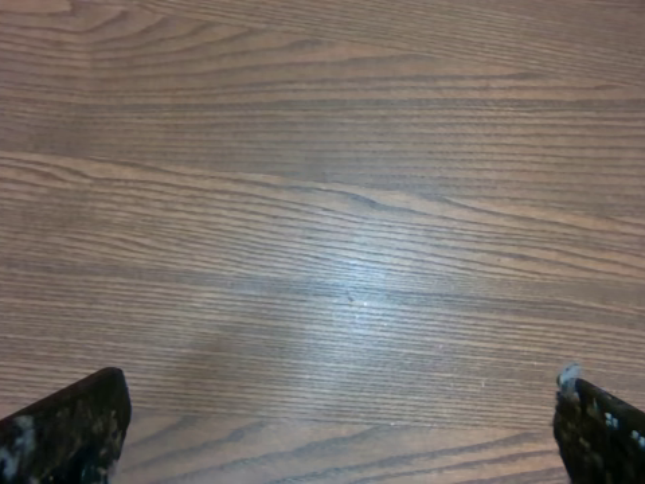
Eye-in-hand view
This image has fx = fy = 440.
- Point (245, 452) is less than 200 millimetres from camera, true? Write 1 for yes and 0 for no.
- 0
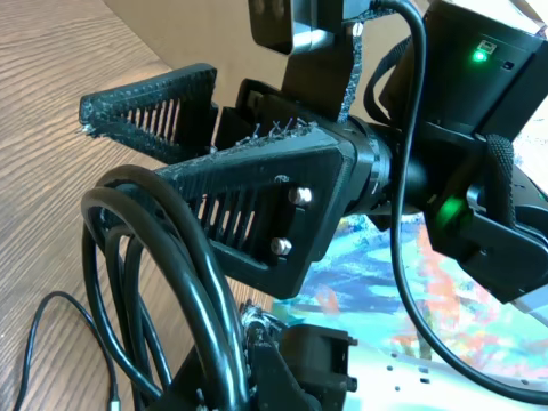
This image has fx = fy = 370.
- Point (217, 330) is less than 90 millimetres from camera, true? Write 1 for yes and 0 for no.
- 1
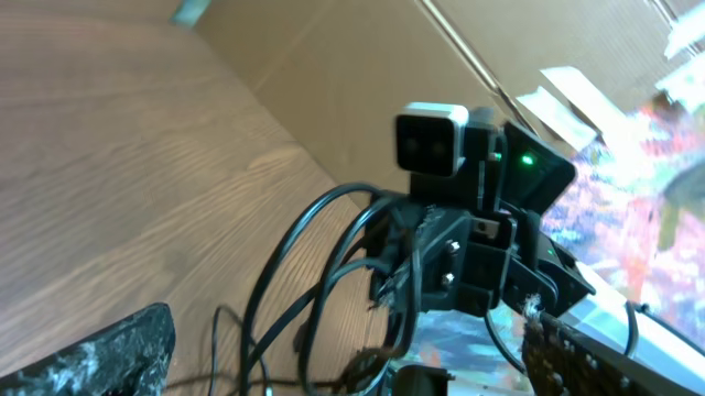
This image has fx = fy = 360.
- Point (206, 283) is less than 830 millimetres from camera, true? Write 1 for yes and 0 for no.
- 1
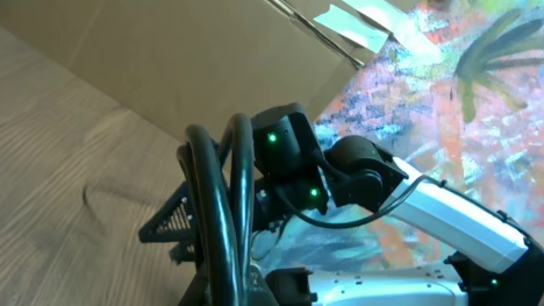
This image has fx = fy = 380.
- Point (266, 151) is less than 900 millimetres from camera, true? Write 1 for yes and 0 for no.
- 1
